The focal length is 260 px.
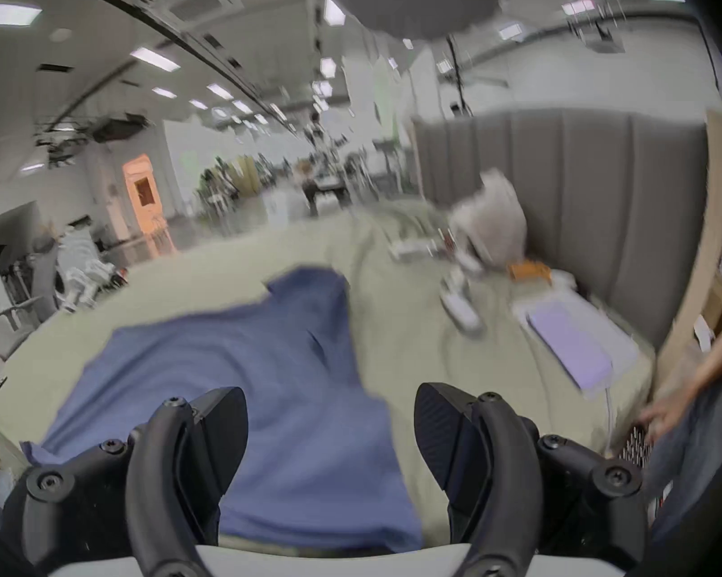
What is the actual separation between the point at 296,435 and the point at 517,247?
0.544 metres

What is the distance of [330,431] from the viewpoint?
27.2cm

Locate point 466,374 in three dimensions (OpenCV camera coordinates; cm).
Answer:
(14.4, 11.7, 32.0)

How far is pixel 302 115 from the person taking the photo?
6.148 metres

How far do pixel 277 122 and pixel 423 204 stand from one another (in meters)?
7.240

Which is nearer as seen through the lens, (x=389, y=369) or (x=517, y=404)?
(x=517, y=404)

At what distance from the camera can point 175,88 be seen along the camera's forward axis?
438.1 centimetres

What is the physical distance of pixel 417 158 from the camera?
1.071 m

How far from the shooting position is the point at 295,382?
0.343 m

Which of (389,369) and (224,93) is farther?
(224,93)

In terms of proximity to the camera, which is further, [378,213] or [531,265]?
[378,213]

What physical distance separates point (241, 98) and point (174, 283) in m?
7.774

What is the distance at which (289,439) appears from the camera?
26.3cm

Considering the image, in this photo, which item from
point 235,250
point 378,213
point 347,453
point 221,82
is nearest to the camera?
point 347,453

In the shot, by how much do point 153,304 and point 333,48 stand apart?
25.012 ft

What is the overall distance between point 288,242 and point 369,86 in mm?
5920

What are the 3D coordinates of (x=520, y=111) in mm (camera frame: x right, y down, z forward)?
(392, -406, 434)

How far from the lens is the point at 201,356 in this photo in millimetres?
398

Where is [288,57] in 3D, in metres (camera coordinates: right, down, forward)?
(-1.938, -6.781, 5.197)

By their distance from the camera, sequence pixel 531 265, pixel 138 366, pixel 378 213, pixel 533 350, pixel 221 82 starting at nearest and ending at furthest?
pixel 533 350, pixel 138 366, pixel 531 265, pixel 378 213, pixel 221 82

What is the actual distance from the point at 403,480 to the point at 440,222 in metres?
0.758

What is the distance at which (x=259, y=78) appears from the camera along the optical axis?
5392mm

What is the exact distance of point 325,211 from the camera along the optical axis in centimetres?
349.5
